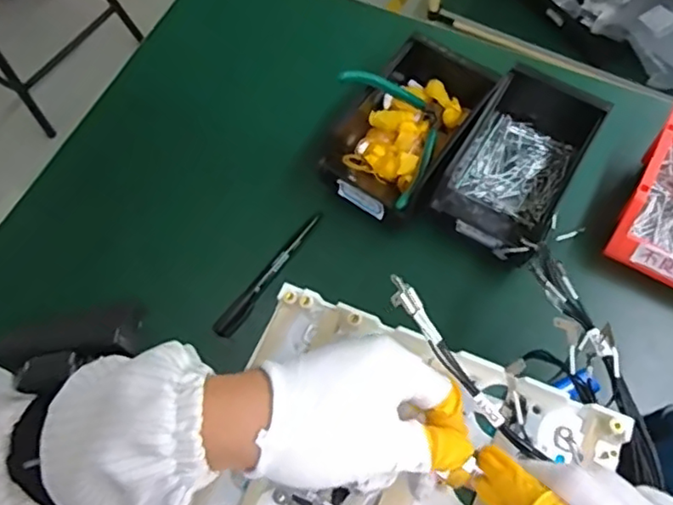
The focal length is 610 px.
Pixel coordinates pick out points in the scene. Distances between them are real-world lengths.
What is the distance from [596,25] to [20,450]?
1621mm

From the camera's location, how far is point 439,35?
73.1 centimetres

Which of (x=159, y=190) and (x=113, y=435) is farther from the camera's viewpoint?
(x=159, y=190)

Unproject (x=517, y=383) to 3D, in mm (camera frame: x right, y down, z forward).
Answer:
(115, 82, 382)

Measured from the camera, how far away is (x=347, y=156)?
0.628 m

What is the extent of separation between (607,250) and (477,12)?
1.286m

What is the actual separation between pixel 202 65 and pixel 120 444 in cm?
53.8

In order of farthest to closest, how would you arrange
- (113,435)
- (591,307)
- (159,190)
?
(159,190), (591,307), (113,435)

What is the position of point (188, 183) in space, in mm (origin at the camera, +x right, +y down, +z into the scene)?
(-182, -87, 763)

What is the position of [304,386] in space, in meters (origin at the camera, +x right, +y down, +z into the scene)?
(-0.015, 0.064, 0.299)

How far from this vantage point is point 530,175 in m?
0.610

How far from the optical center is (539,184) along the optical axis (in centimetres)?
60.5

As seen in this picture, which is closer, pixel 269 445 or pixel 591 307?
pixel 269 445

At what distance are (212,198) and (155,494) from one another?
1.705 feet

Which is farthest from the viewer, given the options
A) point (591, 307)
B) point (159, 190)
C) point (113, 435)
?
point (159, 190)

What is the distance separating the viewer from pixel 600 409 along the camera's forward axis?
36.7cm

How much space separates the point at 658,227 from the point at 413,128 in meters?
0.257

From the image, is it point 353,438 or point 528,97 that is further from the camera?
point 528,97

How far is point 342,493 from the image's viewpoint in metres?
0.368

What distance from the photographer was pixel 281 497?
375 mm

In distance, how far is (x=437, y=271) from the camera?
580 millimetres

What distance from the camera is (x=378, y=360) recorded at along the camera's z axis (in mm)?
320

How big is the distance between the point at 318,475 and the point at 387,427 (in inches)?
1.60
